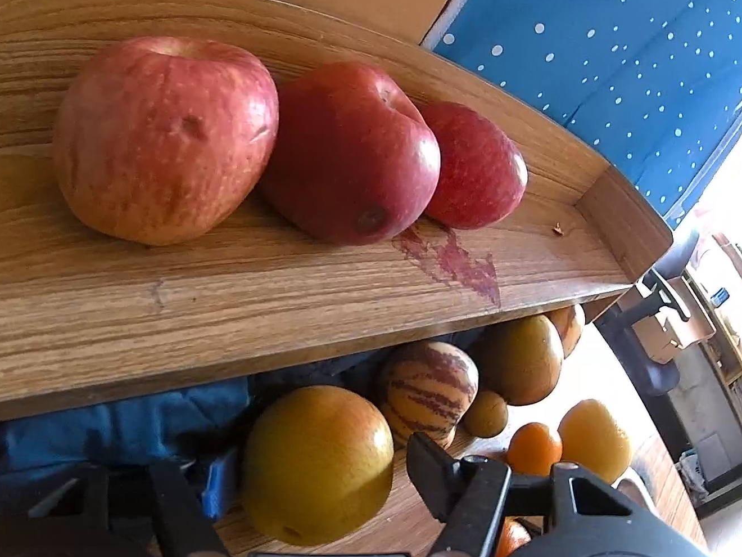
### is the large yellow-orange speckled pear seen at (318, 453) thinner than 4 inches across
Yes.

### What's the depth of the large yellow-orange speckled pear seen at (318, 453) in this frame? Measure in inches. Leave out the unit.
4.5

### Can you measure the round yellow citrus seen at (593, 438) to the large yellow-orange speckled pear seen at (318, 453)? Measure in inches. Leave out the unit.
7.6

